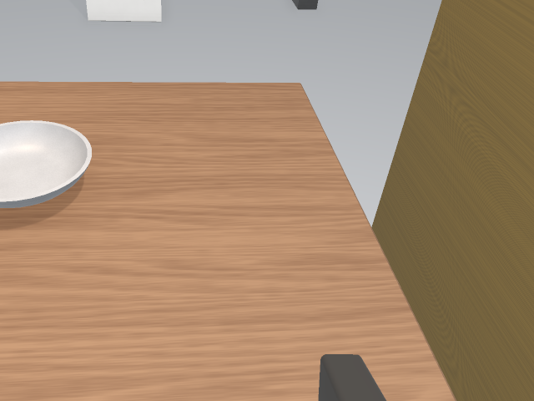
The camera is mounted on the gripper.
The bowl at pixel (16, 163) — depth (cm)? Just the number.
36.2

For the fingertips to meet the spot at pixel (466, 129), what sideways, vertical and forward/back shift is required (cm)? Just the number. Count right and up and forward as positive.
(23.7, 3.5, 33.7)

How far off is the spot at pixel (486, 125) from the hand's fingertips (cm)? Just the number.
39.4

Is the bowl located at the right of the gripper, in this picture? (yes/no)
No.

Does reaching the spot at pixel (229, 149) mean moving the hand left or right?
right

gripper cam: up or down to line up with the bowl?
up

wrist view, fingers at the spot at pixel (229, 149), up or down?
up

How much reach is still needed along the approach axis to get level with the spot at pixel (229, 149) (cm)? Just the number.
29.7

